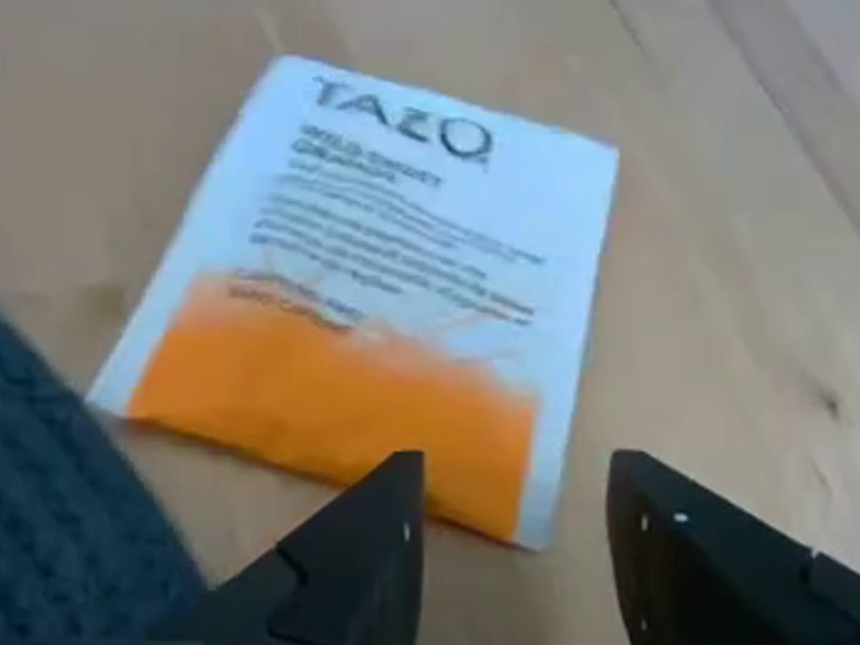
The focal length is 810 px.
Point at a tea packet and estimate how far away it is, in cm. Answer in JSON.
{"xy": [368, 291], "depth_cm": 13.4}
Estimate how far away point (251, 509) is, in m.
0.11
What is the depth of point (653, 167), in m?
0.16
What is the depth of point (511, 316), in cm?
13.7
